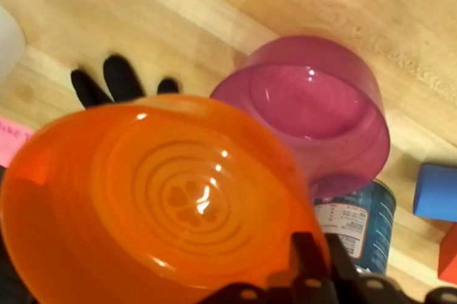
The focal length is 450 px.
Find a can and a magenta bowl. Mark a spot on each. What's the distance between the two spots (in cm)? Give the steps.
Can: pixel (355, 215), depth ≈ 34.0 cm
Magenta bowl: pixel (303, 87), depth ≈ 30.6 cm
Gap in the image plane ≈ 9.8 cm
Depth gap = 34.0 - 30.6 = 3.4 cm
Straight-line distance = √(gap in the image plane² + depth gap²) = √(9.8² + 3.4²) = 10.4 cm
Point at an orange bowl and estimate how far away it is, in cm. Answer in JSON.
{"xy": [154, 204], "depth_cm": 19.9}
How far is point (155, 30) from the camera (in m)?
0.31
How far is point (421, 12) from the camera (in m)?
0.24
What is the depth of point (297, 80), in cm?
30.2
